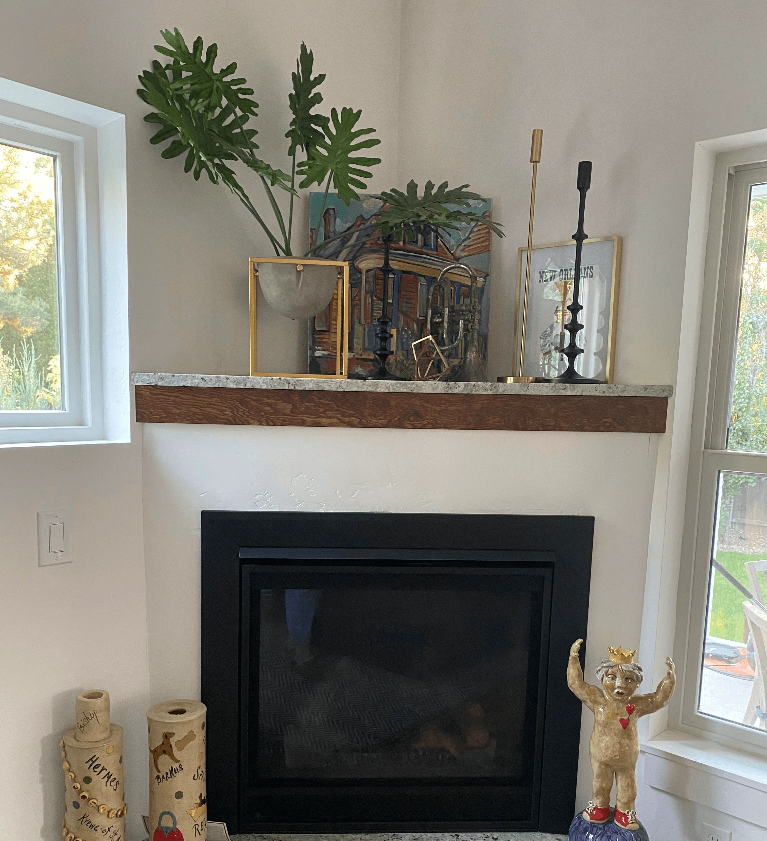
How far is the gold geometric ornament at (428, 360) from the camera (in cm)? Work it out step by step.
Opposite edges: (430, 335), (430, 380)
Physical span ≈ 13.7 cm
Span in the image = 380 - 335 = 45 px
Focal length ≈ 650 px
Depth = focal length * physical span / span in the image = 650 * 13.7 / 45 = 197.9 cm
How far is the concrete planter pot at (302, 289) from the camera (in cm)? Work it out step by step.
Opposite edges: (259, 284), (336, 284)
Physical span ≈ 19.2 cm
Span in the image = 336 - 259 = 77 px
Depth = focal length * physical span / span in the image = 650 * 19.2 / 77 = 162.1 cm
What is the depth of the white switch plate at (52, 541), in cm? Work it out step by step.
Opposite edges: (54, 510), (55, 564)
Physical span ≈ 12.0 cm
Span in the image = sqrt((55 - 54)^2 + (564 - 510)^2) = 54 px
Depth = focal length * physical span / span in the image = 650 * 12.0 / 54 = 144.4 cm
